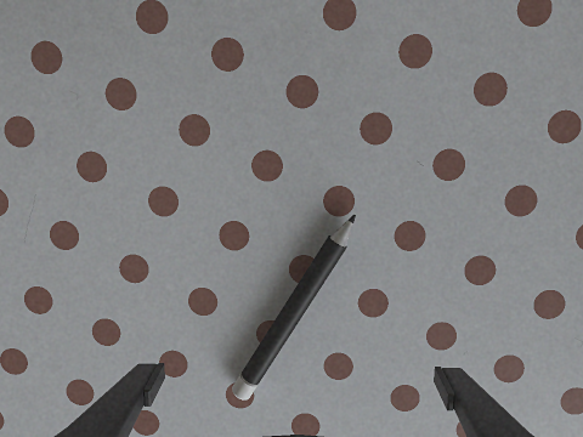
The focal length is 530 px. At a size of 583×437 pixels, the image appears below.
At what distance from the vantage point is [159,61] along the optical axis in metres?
0.20

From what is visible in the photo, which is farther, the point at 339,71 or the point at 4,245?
the point at 4,245

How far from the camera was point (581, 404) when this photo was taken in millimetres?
210

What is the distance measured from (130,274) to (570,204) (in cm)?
17.1

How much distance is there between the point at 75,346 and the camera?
0.724ft

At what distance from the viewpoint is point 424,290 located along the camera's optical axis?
0.21 meters

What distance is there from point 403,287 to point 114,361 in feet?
0.40

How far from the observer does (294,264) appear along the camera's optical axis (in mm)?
207

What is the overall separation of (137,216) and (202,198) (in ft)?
0.09

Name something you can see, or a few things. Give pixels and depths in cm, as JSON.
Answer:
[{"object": "pen", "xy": [293, 311], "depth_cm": 20.2}]

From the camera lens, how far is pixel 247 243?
207mm

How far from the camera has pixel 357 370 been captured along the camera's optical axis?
21.4cm

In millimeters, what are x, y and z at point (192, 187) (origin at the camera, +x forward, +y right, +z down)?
(204, -38, -12)

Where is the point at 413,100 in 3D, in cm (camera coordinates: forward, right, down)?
(19.2, 4.4, -4.3)

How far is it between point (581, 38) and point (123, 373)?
0.22 meters

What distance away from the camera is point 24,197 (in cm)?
21.0
